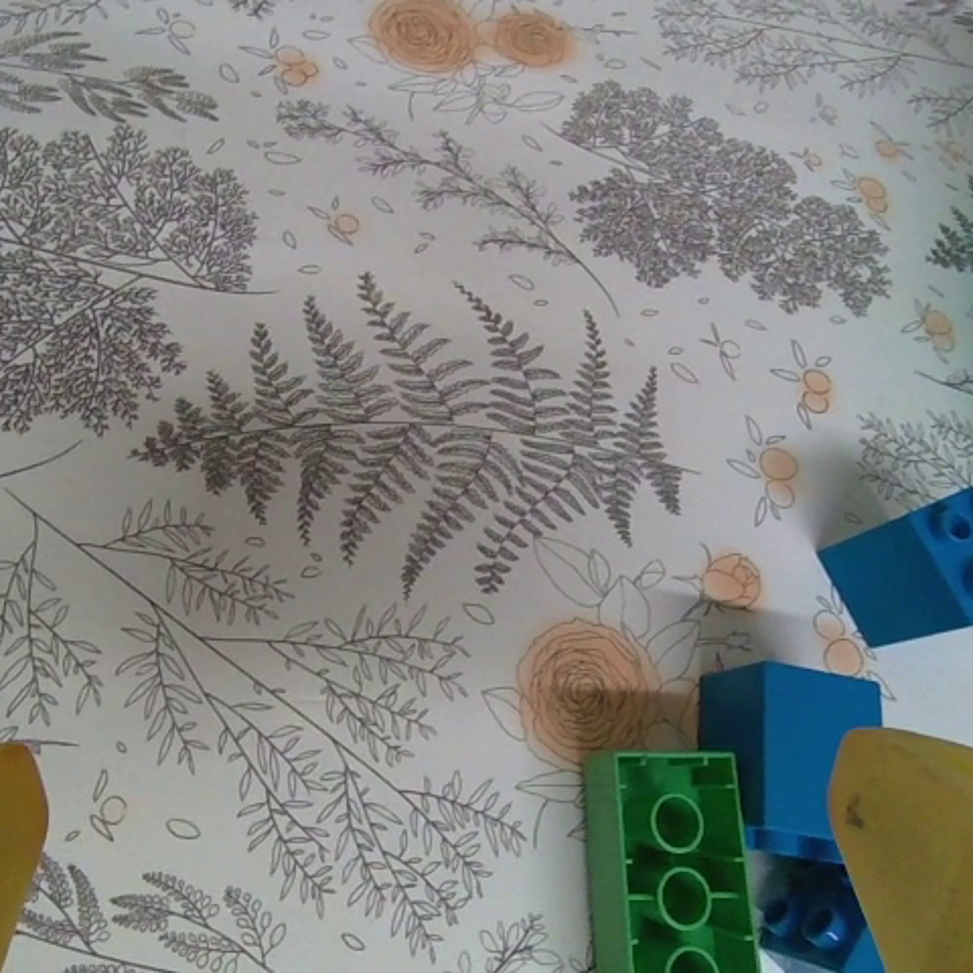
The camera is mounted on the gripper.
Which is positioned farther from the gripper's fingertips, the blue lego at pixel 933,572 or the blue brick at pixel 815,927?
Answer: the blue lego
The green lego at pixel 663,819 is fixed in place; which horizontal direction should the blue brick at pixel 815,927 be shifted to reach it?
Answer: left
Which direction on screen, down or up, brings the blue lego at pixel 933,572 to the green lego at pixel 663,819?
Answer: down
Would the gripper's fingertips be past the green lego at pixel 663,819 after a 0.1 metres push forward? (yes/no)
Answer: yes
